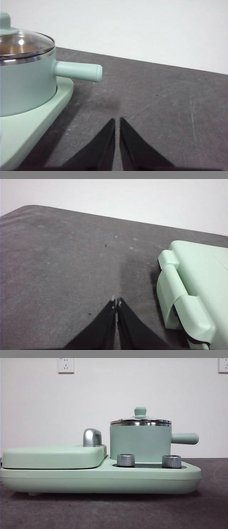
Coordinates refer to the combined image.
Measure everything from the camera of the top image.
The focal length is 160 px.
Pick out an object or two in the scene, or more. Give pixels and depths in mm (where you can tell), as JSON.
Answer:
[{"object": "steamer", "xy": [25, 86], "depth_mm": 234}, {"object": "lid", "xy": [25, 42]}]

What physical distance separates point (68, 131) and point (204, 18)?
2.032 ft

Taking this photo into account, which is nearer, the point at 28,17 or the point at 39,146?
the point at 39,146

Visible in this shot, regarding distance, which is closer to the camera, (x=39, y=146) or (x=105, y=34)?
(x=39, y=146)

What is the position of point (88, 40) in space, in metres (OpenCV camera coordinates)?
(-0.124, -0.197, 0.712)

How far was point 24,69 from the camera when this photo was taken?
0.223 meters

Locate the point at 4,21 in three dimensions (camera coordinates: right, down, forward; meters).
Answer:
(-0.165, -0.093, 0.236)

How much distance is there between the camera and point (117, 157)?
267 millimetres

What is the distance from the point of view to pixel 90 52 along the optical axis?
0.737 m

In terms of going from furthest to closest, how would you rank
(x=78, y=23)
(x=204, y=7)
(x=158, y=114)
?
(x=78, y=23) > (x=204, y=7) > (x=158, y=114)

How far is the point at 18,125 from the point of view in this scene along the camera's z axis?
225mm

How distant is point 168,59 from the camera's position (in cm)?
69.8

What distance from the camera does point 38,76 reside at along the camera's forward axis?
24.5 cm

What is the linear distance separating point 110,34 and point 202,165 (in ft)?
1.866

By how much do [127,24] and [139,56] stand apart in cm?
14.5

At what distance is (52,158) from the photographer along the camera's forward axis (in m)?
0.250

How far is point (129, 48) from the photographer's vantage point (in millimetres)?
701

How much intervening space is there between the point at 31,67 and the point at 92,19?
19.87 inches
